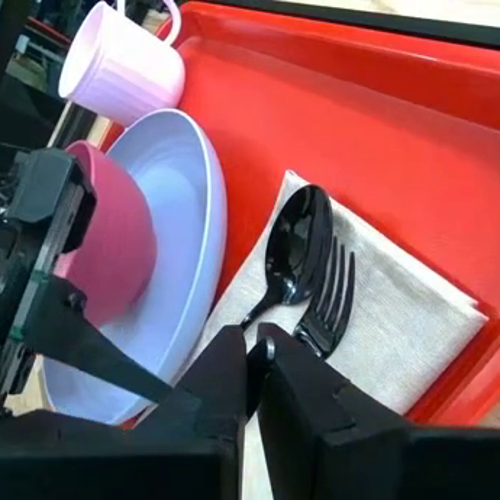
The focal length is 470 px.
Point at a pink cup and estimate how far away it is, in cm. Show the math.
Pixel: (123, 74)
Opposite edges: (64, 63), (183, 63)
Size in the image = 183 − 64 = 119 px
True size ≈ 10.6 cm
Distance from the camera = focal length × true size / size in the image = 470 × 10.6 / 119 = 41.9 cm
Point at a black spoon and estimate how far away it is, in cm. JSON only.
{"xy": [303, 225], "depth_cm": 22.3}
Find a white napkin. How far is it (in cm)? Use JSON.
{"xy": [416, 318], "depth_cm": 18.5}
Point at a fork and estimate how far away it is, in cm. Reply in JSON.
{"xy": [323, 323], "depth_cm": 22.2}
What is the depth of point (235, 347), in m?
0.089
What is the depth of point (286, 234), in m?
0.237
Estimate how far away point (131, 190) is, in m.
0.329
